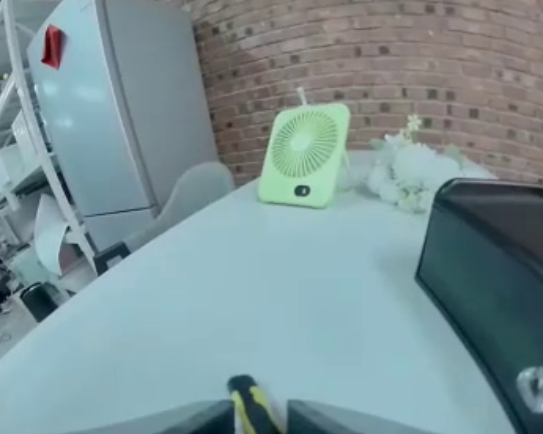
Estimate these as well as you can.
Q: Tell me the distance between the camera and the surface at (447,302). Roughly is fine.
A: ~0.13 m
Q: The surface at (391,368) is how far from the camera? Roughly is fine.
A: ~0.11 m
Q: Give me the range from the camera to the surface at (99,261). Roughly is fine.
A: ~0.64 m
